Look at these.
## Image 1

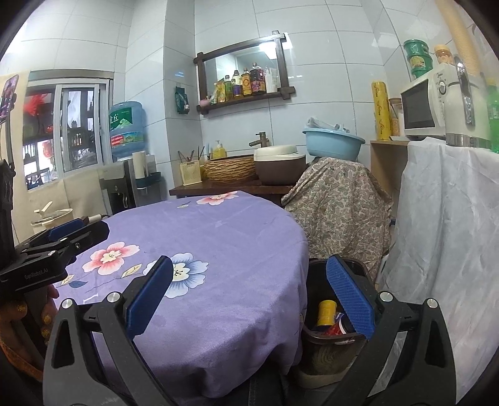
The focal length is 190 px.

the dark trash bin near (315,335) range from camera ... 30.9 cm
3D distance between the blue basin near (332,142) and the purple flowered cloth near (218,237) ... 70.6 cm
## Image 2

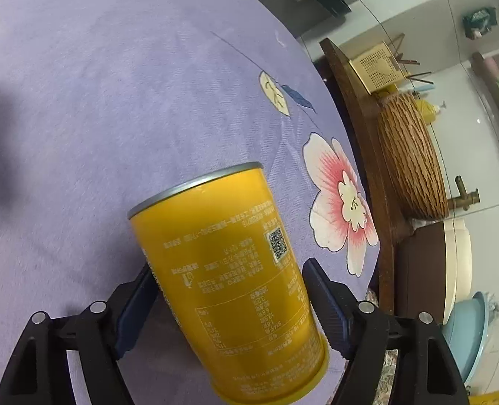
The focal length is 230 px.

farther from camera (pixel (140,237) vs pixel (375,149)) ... pixel (375,149)
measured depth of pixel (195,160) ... 14.8 cm
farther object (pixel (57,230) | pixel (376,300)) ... pixel (376,300)
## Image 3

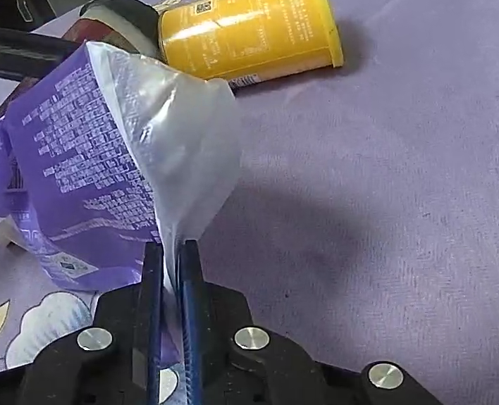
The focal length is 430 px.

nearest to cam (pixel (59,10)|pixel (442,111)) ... pixel (442,111)
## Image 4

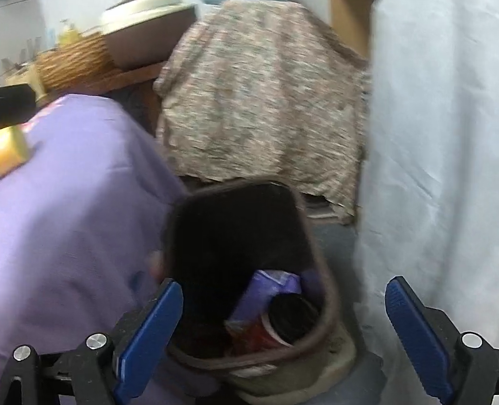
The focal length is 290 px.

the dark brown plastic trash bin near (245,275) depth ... 61.5 cm
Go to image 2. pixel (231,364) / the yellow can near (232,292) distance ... 3.4 cm
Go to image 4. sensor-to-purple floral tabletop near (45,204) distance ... 23.7 cm
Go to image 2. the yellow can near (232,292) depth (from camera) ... 7.7 cm
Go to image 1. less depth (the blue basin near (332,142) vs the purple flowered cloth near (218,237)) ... the purple flowered cloth
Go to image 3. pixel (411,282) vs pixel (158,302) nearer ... pixel (158,302)
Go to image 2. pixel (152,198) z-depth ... 7.8 cm
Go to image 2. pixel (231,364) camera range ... 7.7 cm
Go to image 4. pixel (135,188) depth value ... 30.1 cm
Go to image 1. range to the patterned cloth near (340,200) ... 80.7 cm
